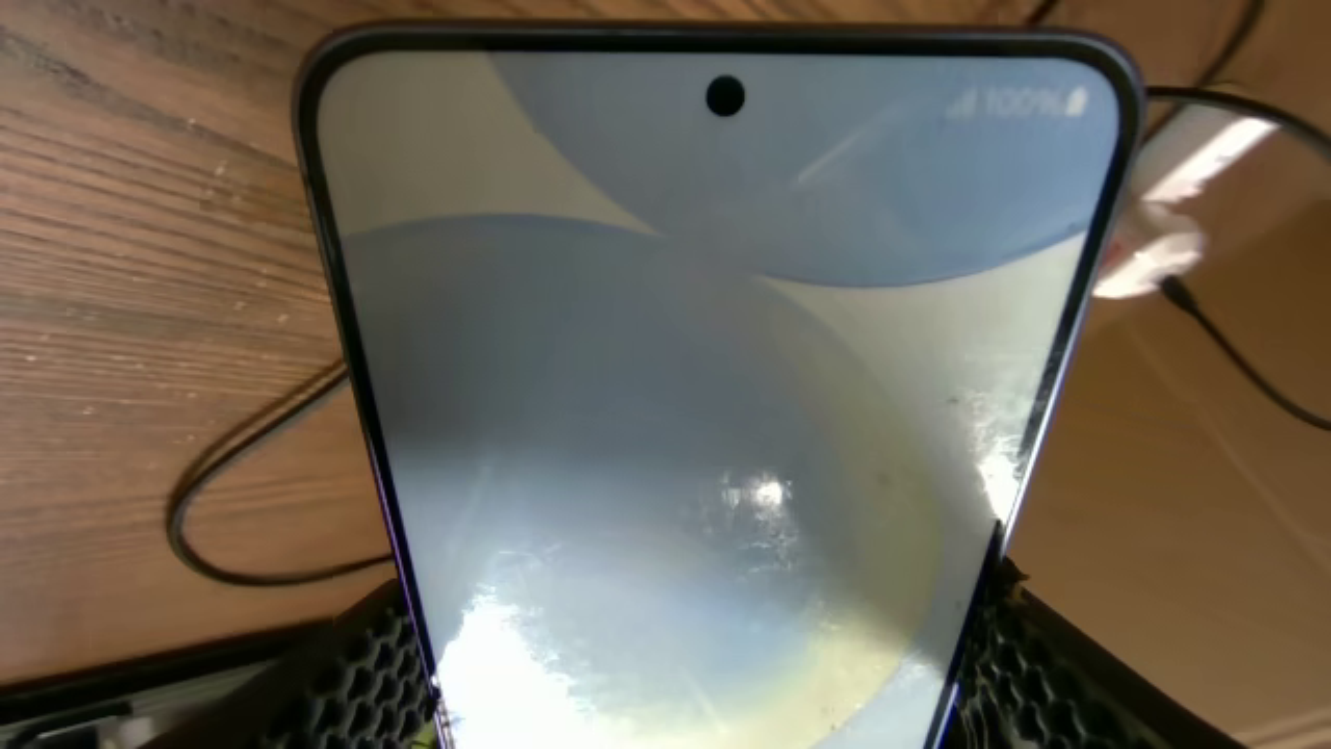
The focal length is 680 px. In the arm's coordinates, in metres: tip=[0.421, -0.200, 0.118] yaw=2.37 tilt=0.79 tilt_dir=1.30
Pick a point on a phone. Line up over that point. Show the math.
Phone: pixel (710, 246)
Where the gripper would land: (660, 615)
Error right in the image ≈ 0.017 m
Error up in the image ≈ 0.046 m
Image right, in the arm's axes = (cos(yaw), sin(yaw)) = (cos(2.37), sin(2.37)) = (-0.717, 0.697)
Image up, in the arm's axes = (-sin(yaw), cos(yaw)) = (-0.697, -0.717)
Move = error right × image right + error up × image up = 0.017 × (-0.717, 0.697) + 0.046 × (-0.697, -0.717) = (-0.044, -0.021) m
New position = tip + move = (0.421, -0.200) + (-0.044, -0.021) = (0.377, -0.221) m
Distance to move = √((-0.044)² + (-0.021)²) = 0.049 m
Lined up before the move (within 0.02 m)? 0.049 ≥ 0.02, so no
